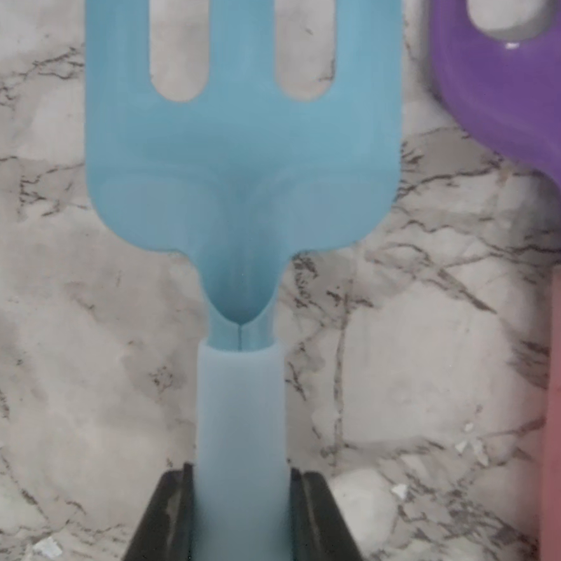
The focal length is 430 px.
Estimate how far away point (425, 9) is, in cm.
12.1
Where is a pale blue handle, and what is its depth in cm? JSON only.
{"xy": [243, 527], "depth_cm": 7.5}
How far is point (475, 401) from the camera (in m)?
0.112
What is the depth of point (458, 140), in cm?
11.7
